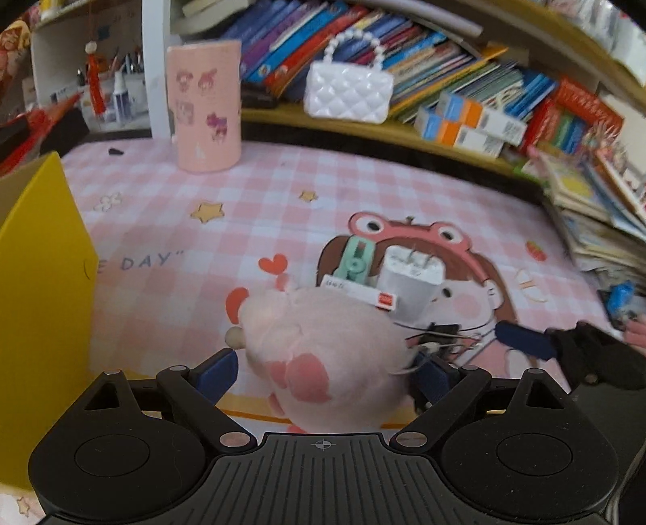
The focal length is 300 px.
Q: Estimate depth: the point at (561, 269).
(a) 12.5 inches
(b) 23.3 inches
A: a
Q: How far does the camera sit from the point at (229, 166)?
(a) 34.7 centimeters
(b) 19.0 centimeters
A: a
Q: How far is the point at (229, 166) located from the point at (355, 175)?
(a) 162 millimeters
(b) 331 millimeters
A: a
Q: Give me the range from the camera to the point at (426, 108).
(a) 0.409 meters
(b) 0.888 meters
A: a
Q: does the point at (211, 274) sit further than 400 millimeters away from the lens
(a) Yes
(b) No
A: b
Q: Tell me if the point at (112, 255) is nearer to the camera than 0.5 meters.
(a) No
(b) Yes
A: b
